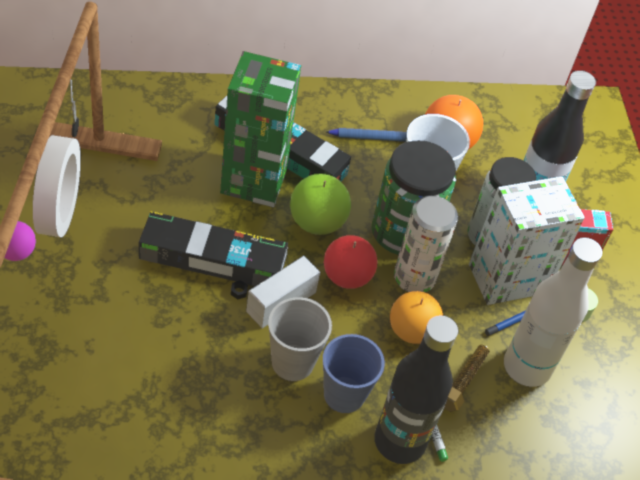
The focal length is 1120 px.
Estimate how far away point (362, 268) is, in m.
1.33
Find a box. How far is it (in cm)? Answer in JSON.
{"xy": [524, 238], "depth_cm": 127.7}
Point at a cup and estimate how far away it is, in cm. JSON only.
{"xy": [300, 332], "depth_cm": 129.1}
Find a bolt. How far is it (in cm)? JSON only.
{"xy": [465, 378], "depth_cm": 129.0}
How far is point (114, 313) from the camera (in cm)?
131.0
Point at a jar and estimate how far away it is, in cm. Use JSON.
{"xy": [407, 186], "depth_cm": 130.9}
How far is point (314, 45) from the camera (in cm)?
178.9
